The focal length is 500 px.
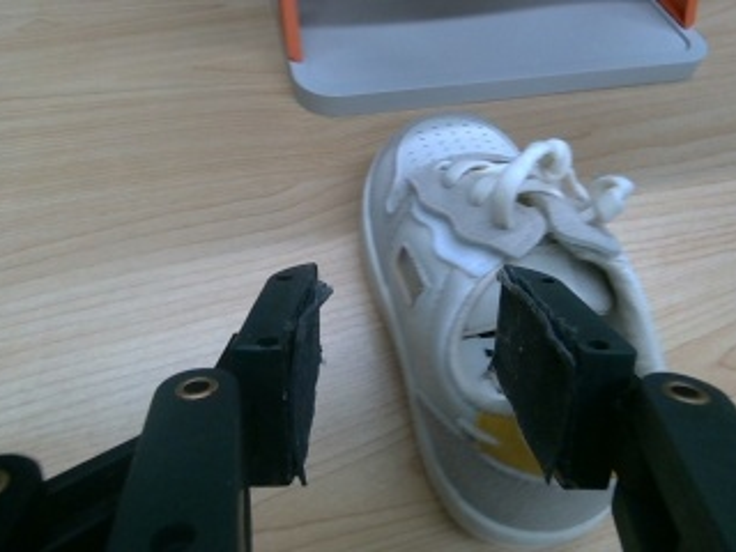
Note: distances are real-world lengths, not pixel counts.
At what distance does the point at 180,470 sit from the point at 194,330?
138mm

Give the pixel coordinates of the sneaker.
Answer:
[445,339]

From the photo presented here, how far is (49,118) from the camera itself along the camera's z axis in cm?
23.8

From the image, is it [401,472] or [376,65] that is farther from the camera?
[376,65]

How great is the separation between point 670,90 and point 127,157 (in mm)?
293

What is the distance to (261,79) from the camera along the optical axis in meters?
0.264

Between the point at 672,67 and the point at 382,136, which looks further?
the point at 672,67

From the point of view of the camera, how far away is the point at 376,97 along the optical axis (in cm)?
25.1

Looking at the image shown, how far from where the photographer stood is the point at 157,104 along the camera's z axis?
0.813 ft

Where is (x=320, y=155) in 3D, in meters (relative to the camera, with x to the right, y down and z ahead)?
(-0.023, -0.058, 0.238)

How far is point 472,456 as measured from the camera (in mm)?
144

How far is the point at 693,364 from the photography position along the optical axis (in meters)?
0.193

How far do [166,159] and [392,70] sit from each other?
0.124 meters

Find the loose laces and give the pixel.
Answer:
(530,182)

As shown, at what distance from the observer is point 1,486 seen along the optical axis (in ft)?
0.180

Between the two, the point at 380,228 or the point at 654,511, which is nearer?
the point at 654,511

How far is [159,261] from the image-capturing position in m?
0.200

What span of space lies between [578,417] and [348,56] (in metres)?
0.243

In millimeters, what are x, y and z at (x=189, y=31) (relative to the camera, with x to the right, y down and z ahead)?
(-102, -140, 282)
